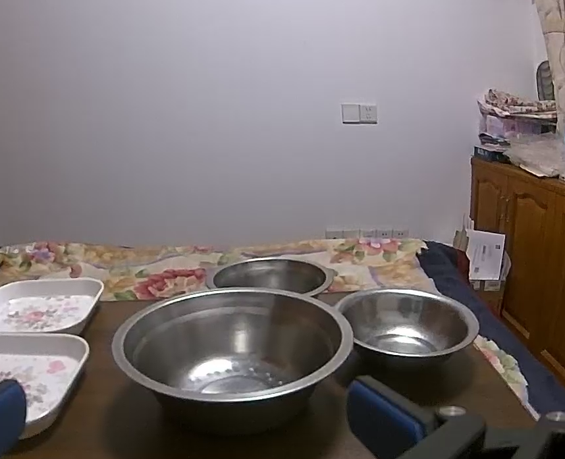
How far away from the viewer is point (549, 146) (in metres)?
1.85

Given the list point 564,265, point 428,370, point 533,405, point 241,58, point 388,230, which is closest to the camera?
point 428,370

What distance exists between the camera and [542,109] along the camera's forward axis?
76.34 inches

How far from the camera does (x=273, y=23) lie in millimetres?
2109

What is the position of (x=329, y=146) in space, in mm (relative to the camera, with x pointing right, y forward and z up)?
(225, 2258, 385)

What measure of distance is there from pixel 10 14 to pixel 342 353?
244.5 centimetres

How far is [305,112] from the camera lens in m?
2.22

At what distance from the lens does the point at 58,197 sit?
7.270 ft

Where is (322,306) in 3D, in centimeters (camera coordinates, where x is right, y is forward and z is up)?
(3.3, 38.2, -6.0)

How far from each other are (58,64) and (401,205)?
1775 millimetres

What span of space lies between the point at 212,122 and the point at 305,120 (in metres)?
0.43

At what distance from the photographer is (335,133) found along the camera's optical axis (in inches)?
88.45

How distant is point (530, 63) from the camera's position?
2195mm

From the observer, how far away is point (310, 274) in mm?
523

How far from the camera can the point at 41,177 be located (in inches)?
86.14

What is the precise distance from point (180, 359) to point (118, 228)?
2016 millimetres

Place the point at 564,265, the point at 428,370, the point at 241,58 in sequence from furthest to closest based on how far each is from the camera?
the point at 241,58
the point at 564,265
the point at 428,370

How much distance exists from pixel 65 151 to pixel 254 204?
0.95 m

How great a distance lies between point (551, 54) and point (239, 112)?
58.37 inches

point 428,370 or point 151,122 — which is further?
point 151,122

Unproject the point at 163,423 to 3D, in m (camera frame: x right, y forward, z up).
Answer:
(-0.083, 0.326, -0.140)
